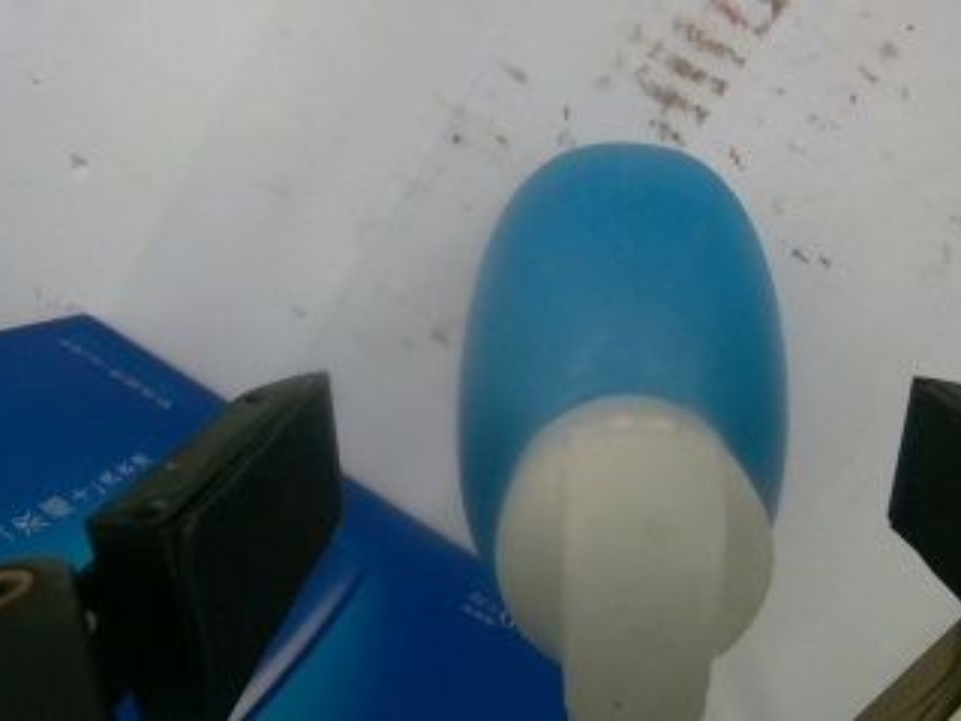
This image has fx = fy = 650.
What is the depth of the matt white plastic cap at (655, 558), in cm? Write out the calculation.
Actual size ≈ 3.2 cm
Endpoints: (497, 558), (770, 558)
Size in the image = 770 - 497 = 273 px
Distance from the camera = focal length × actual size / size in the image = 650 × 3.2 / 273 = 7.6 cm
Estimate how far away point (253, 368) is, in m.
0.273
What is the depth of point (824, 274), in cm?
25.4
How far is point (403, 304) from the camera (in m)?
0.264
